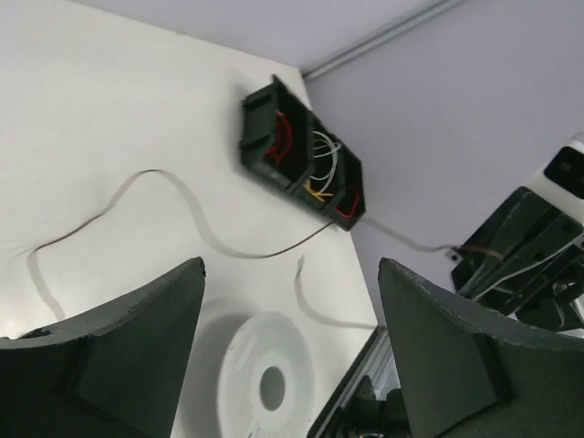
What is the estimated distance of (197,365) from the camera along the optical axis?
17.52 inches

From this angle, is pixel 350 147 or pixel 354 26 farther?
pixel 350 147

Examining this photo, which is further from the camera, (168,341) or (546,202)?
(546,202)

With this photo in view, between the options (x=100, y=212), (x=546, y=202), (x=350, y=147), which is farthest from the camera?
(x=350, y=147)

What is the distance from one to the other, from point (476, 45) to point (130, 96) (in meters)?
0.702

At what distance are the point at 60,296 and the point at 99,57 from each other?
11.43 inches

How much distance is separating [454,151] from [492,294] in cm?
58.9

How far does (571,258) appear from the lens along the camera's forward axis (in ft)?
0.985

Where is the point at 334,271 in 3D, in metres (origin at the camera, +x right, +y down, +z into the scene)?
(0.092, 0.106, 0.813)

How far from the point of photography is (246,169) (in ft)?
1.965

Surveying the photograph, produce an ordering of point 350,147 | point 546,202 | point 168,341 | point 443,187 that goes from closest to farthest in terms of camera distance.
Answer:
point 168,341
point 546,202
point 443,187
point 350,147

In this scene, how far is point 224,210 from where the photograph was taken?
1.851ft

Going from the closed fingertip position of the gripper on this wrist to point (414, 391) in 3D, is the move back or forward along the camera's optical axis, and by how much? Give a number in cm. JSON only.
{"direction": "back", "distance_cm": 4.5}

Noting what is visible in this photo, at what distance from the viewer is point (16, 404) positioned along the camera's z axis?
2.12 inches

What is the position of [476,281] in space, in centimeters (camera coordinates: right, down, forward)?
(14.9, 4.6, 29.0)

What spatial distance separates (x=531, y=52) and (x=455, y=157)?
0.801 ft

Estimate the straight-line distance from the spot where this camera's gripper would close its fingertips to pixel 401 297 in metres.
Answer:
0.050

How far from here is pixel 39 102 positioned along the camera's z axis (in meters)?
0.367

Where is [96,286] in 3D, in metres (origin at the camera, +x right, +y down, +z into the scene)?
(-0.209, 0.066, 0.375)

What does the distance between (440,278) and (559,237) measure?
0.643 m

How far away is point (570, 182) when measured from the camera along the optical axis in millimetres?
288

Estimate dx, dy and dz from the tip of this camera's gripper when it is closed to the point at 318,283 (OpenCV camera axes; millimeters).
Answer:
(52, 104, 596)

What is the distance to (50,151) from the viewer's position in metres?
0.366

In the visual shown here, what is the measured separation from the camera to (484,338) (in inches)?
2.65

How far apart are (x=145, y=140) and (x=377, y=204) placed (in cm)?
62.9

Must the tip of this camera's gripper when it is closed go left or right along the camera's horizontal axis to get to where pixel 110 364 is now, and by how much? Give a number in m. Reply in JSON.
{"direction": "left", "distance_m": 0.036}

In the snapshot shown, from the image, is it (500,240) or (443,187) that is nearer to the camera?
(500,240)
